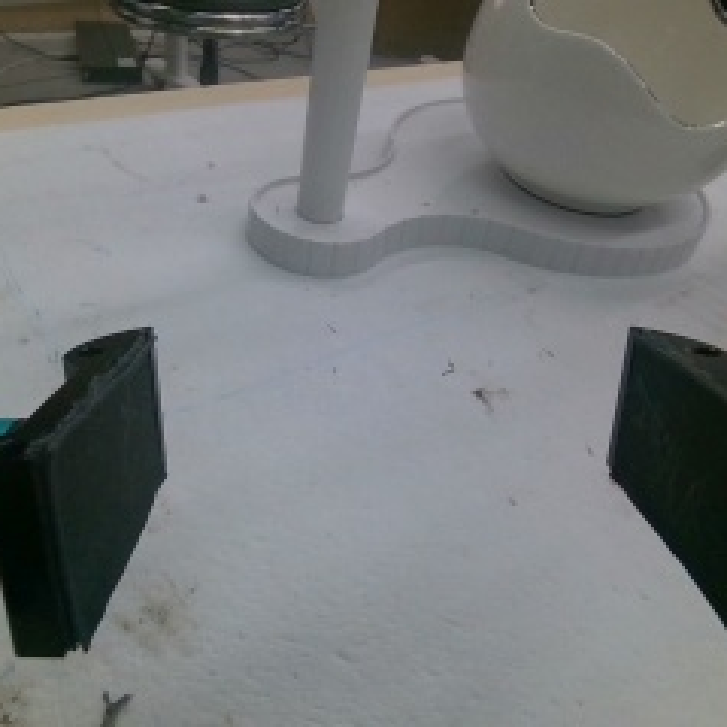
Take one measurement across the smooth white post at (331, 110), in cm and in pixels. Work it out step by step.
Real size ~ 1.8 cm
Endpoints: (309, 108), (357, 113)
Size in the image = sqrt((357 - 309)**2 + (113 - 108)**2) = 48 px
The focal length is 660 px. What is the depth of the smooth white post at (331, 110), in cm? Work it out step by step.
Distance from the camera = focal length * real size / size in the image = 660 * 1.8 / 48 = 24.8 cm
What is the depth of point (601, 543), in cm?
18.7
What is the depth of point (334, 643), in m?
0.155
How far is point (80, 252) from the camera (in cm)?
25.7
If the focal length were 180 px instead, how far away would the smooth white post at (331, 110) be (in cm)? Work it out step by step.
Distance from the camera = focal length * real size / size in the image = 180 * 1.8 / 48 = 6.8 cm
